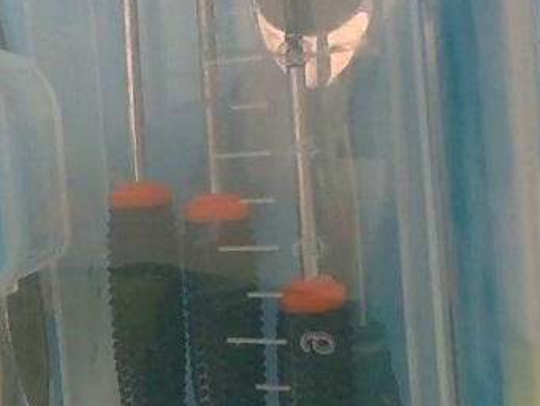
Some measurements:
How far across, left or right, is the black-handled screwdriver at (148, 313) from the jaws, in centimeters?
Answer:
left by 1.6 cm
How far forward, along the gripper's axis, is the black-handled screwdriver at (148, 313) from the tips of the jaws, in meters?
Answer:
0.009 m
